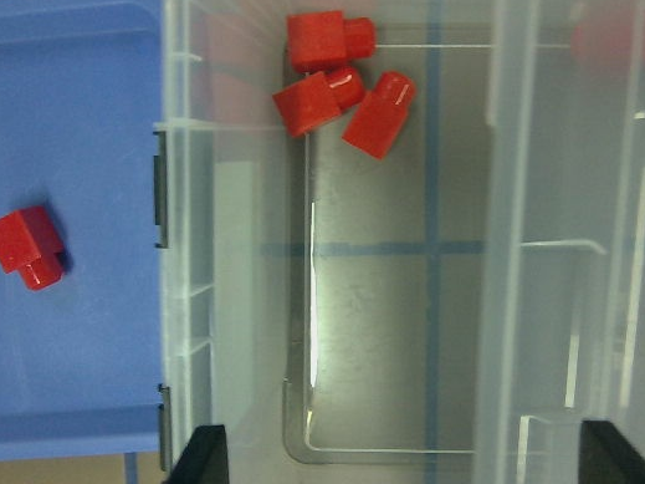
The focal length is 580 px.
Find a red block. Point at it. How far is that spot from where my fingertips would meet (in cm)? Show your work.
Where the fingertips would meet: pixel (399, 434), depth ≈ 16.0 cm
Red block: pixel (24, 240), depth ≈ 40.5 cm
Forward = object depth − fingertip depth = 40.5 − 16.0 = 24.5 cm
Right of the fingertips ≈ -24.5 cm
Down from the fingertips ≈ -4.8 cm
Distance = √(forward² + right² + down²) = √(24.5² + (-24.5)² + (-4.8)²) = 35.0 cm
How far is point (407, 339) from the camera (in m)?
0.43
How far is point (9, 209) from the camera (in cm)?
43.3
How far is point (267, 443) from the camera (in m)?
0.41
